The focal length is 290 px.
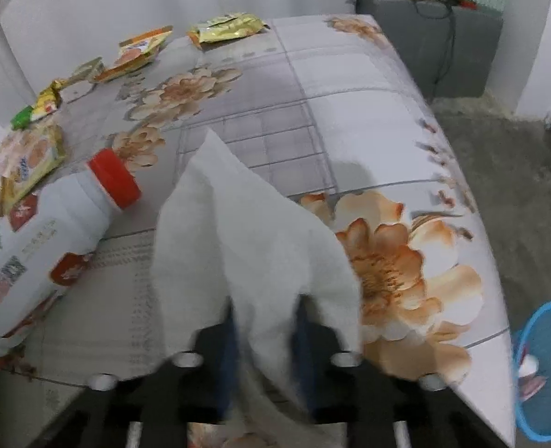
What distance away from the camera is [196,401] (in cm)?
6.4

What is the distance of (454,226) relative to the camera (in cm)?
13.8

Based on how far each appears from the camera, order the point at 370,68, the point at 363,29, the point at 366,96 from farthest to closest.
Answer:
the point at 363,29
the point at 370,68
the point at 366,96

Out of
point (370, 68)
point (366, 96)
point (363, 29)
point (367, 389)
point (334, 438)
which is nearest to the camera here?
point (367, 389)

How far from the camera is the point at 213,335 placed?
91 millimetres

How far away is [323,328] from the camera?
3.68 inches

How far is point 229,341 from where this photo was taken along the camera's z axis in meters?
0.089

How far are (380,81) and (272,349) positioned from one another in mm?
227

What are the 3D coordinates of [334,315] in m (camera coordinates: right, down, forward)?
(0.025, 0.038, 0.113)

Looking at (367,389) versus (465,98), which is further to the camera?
(465,98)

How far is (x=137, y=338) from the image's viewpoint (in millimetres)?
130

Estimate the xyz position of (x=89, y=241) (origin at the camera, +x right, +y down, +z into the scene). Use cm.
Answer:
(-10.4, 0.9, 13.5)

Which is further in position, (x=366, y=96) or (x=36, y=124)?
(x=36, y=124)

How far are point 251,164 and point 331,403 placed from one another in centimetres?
14.9

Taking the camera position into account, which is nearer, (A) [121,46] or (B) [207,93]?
(B) [207,93]

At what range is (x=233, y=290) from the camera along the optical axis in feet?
0.384

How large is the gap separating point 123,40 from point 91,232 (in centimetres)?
92.6

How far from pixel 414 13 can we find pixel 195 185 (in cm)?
90.4

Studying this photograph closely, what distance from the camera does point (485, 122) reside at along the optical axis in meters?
0.834

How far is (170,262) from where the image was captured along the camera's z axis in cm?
14.0

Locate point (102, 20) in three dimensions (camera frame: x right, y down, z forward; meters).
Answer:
(-0.545, -0.664, 0.615)

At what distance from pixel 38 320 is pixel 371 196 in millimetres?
234

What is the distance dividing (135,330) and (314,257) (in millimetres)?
102
